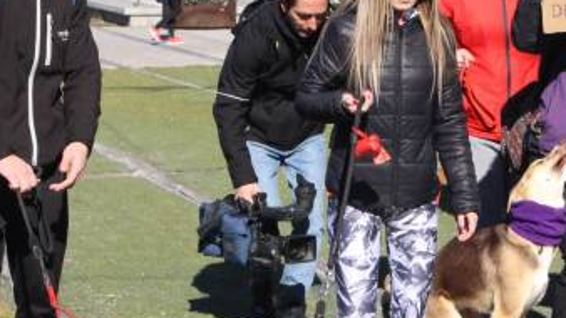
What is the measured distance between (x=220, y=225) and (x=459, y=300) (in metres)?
1.56

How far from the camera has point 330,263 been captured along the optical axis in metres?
6.00

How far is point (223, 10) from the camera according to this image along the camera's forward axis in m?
31.6

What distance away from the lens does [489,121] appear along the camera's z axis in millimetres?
6941

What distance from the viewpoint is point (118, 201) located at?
12158 millimetres

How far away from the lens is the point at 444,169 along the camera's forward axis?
6.02m

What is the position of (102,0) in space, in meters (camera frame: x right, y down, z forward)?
(-3.73, -3.28, 35.97)

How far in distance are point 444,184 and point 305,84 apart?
766 millimetres

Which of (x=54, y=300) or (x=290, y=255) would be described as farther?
(x=290, y=255)

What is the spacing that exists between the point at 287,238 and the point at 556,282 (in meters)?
1.28

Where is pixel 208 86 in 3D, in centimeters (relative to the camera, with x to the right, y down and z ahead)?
(-88, -87, 2051)

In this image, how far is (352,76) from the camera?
577 cm

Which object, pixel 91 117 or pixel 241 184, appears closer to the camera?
pixel 91 117

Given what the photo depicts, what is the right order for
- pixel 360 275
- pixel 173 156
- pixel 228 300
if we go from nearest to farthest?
pixel 360 275 → pixel 228 300 → pixel 173 156

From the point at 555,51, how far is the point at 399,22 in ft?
3.65

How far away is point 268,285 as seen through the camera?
8.39m

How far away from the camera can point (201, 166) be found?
1393 cm

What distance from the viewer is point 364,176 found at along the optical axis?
5852 mm

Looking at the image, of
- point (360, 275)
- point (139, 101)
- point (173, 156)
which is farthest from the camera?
point (139, 101)

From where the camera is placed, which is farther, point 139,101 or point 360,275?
point 139,101

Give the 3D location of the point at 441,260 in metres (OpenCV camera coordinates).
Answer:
(0.63, 0.41, 6.82)

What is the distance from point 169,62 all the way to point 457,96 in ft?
59.4

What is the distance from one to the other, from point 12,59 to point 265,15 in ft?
6.55
